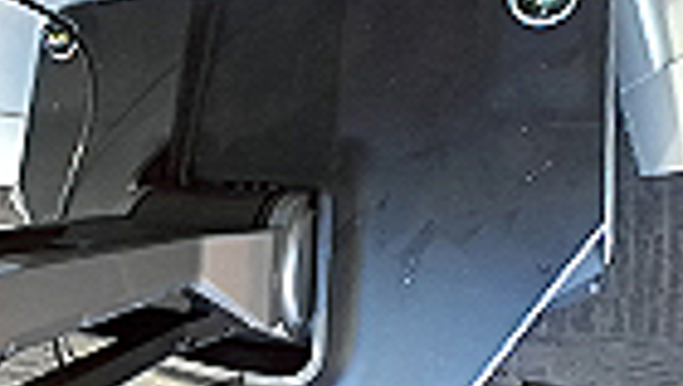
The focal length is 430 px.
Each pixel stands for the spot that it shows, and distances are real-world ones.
I'd like to know the distance between pixel (x=397, y=207) and pixel (x=256, y=90). Reply in plain English.

Best guess: 8.4 inches.

What's the camera depth reading for pixel (x=31, y=100)? Reply in plain English.

I'd say 20.3 inches.

What's the distance from my viewpoint to pixel (x=631, y=359)? Reply in plain English.

Around 23.5 inches.

which is nearer, pixel (x=553, y=134) or pixel (x=256, y=90)
Reply in plain English.

Going with pixel (x=553, y=134).

Say the depth of pixel (x=397, y=207). Reply in plain English.

Approximately 15.5 inches.

How far is it from pixel (x=631, y=359) over to pixel (x=553, y=134)? Reply in plain English.

Straight line: 16.0 inches.

